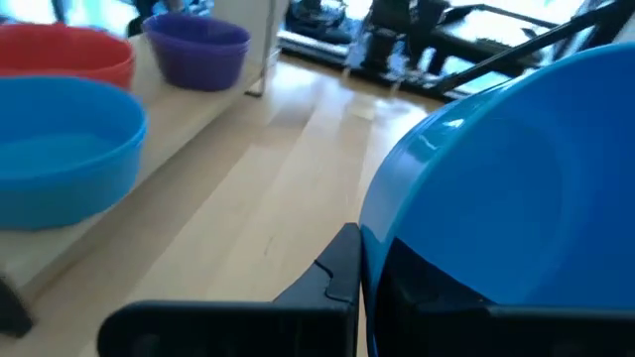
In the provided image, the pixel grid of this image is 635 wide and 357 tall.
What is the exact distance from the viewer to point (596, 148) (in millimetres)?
120

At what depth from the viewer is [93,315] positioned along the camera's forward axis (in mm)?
209

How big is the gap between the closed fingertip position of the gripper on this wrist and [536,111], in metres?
0.078

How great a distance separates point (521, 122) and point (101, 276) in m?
0.272

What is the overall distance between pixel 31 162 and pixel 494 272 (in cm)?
31.1

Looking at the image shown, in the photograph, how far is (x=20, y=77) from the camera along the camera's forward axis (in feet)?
0.777

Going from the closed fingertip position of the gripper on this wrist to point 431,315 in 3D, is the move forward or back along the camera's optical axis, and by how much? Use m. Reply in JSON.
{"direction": "back", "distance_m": 0.065}

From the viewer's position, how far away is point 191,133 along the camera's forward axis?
0.350 meters

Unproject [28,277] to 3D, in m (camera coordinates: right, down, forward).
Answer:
(-0.176, 0.058, 0.192)

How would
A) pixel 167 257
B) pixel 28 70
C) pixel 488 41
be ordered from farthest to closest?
pixel 488 41 → pixel 28 70 → pixel 167 257

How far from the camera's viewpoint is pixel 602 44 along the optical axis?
56.0 cm

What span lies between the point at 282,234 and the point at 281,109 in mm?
254

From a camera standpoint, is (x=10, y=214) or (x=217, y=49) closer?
(x=10, y=214)

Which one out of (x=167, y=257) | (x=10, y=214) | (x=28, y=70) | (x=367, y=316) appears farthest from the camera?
(x=28, y=70)

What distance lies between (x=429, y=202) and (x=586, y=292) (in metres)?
0.081

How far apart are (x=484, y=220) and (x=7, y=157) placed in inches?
12.48

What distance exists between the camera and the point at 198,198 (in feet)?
1.024

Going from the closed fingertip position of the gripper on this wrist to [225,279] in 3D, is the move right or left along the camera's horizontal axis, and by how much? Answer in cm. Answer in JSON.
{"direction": "left", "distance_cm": 8.5}

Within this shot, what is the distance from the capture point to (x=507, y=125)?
0.374 ft

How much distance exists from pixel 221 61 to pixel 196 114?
7.7 centimetres

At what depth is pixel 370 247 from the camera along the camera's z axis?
8.1cm

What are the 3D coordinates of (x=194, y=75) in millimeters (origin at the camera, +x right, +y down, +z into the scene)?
(-155, -131, 394)

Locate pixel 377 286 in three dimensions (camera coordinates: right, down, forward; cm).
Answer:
(1.2, 2.3, 7.0)

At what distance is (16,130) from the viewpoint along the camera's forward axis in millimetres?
247

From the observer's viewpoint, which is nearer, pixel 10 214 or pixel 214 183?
pixel 10 214

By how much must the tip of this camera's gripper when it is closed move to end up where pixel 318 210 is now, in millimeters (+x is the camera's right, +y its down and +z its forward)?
(-12, 12, 231)

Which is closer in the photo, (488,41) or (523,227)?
(523,227)
